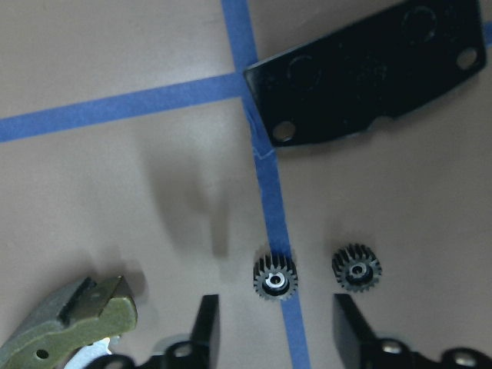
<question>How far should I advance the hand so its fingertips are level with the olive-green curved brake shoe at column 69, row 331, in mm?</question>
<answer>5 millimetres</answer>
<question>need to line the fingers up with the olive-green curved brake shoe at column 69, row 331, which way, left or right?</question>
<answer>left</answer>
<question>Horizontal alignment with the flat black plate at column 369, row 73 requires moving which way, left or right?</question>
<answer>right</answer>
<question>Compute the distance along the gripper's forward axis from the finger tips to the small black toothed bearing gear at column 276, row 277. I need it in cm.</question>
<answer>1.6 centimetres</answer>
